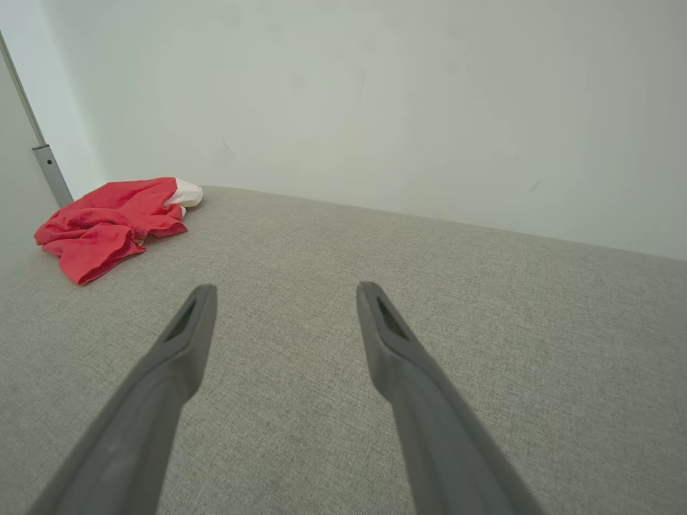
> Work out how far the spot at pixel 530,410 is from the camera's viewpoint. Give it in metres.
It's 0.187 metres away.
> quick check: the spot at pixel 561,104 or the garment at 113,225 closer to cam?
Should be the garment at 113,225.
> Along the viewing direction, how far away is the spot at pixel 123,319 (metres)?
Looks like 0.263 metres.
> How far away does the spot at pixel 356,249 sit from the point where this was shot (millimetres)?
Roughly 336 millimetres from the viewpoint.
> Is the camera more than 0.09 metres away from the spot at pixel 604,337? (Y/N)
Y.
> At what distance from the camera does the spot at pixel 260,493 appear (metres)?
About 0.156 metres.
